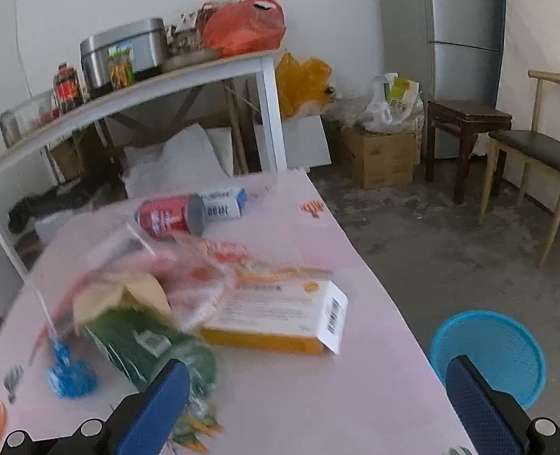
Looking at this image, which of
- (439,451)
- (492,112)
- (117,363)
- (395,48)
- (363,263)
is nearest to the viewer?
(439,451)

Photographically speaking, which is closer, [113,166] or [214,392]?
[214,392]

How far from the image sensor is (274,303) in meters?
0.279

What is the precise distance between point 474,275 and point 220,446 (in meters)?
1.021

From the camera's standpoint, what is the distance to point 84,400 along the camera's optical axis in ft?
0.801

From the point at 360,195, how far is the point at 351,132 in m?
0.331

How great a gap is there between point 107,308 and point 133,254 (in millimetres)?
69

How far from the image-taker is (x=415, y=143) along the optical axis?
1.444m

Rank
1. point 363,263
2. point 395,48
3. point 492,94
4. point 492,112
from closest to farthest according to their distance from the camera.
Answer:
1. point 363,263
2. point 492,112
3. point 492,94
4. point 395,48

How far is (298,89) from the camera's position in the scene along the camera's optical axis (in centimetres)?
165.9

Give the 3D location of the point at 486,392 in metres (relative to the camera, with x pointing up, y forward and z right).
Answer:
(-0.047, 0.069, 0.061)

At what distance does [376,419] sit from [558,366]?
81.7cm

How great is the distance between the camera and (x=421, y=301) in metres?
0.875

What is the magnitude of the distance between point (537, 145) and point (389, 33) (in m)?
1.349

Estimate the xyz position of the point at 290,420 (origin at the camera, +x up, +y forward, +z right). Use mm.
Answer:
(-146, 208, 5)

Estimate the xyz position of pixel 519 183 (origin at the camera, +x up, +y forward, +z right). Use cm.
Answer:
(28.5, 129.7, 123.7)

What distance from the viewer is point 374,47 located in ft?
6.232

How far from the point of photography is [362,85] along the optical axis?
2044mm

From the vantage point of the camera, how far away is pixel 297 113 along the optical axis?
1.671m

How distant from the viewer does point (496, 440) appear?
0.055 m

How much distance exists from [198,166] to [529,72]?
1.524 meters

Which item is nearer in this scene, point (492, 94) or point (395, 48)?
point (492, 94)
